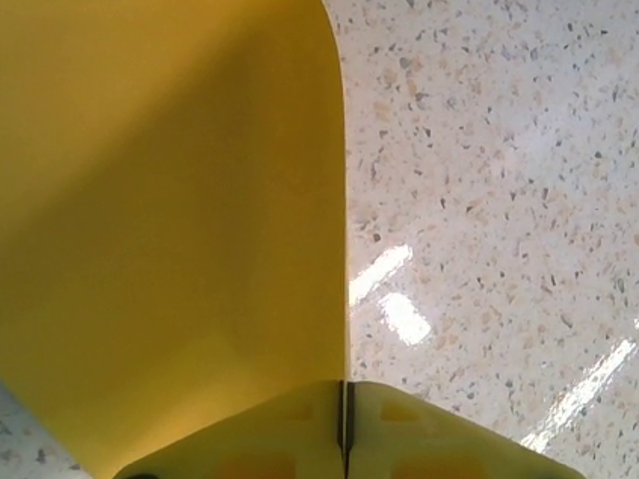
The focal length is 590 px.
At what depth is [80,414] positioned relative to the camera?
0.120 metres

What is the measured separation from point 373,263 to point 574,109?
83mm

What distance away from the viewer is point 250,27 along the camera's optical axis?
0.127 meters

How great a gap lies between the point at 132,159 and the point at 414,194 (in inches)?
2.75

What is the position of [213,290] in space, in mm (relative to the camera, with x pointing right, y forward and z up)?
(-23, 129, -11)

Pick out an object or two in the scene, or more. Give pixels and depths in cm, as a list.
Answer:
- paper (114, 213): 11.9 cm

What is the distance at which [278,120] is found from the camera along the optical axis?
5.19 inches

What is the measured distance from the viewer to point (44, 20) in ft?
0.359

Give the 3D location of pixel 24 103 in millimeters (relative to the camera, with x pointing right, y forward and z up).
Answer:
(-55, 110, 25)

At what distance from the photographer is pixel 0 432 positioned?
11.4 cm

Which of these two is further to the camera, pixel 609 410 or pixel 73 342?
pixel 609 410

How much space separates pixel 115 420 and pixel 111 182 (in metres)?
0.048

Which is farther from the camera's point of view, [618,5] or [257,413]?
[618,5]

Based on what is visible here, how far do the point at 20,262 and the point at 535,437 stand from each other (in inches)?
5.80

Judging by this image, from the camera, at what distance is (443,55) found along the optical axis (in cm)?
15.1

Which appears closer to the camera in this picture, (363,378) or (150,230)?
(150,230)

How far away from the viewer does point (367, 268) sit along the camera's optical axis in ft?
0.480

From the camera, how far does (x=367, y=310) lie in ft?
0.484
